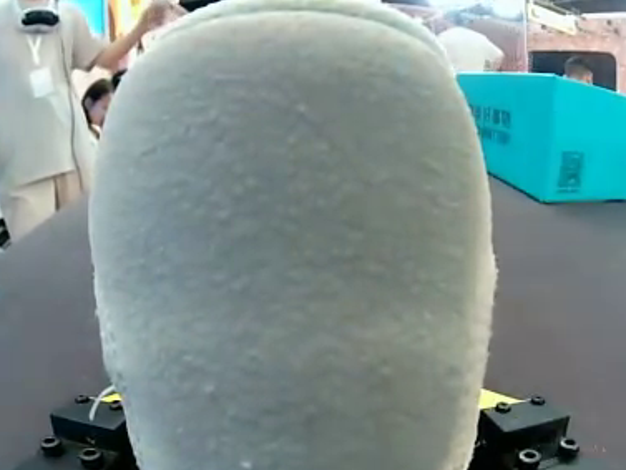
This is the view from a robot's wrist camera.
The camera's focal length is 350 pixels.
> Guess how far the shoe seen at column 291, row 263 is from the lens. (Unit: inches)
1.7 inches
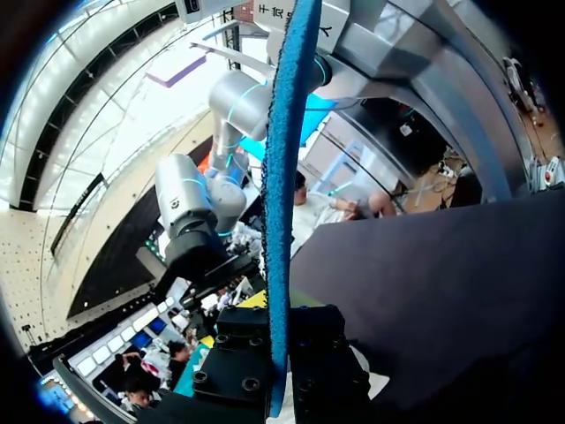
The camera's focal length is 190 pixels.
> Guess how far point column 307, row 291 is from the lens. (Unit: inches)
23.1 inches
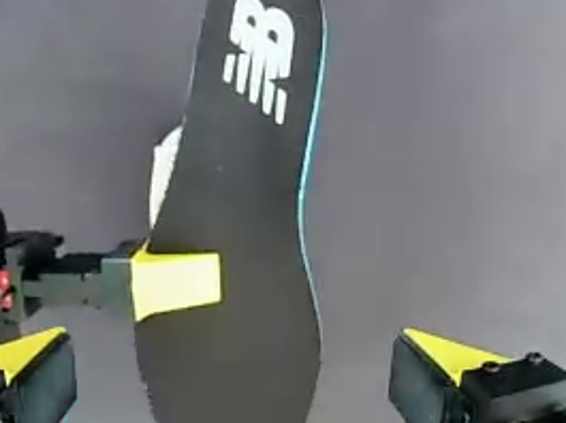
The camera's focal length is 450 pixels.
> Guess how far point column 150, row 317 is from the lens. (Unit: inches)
7.9 inches
